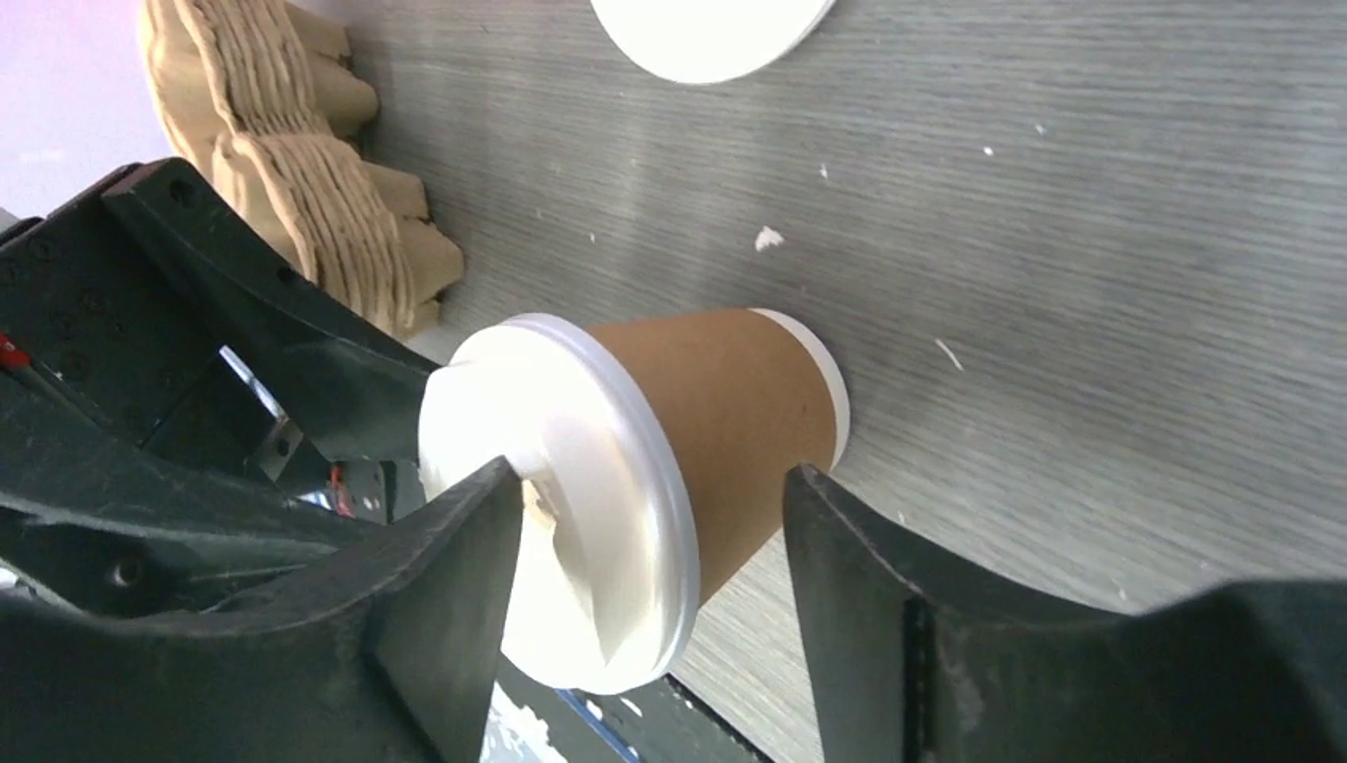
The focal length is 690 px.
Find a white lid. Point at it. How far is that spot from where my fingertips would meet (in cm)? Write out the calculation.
Where the fingertips would meet: pixel (651, 473), depth ≈ 14.9 cm
White lid: pixel (536, 398), depth ≈ 13.6 cm
Ahead = object depth − fingertip depth = 13.6 − 14.9 = -1.3 cm
Right of the fingertips ≈ -2.2 cm
Down from the fingertips ≈ -1.6 cm
Total distance = √(ahead² + right² + down²) = √((-1.3)² + (-2.2)² + (-1.6)²) = 3.0 cm
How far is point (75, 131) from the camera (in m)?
0.58
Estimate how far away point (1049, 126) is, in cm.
15.3
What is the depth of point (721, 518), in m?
0.15
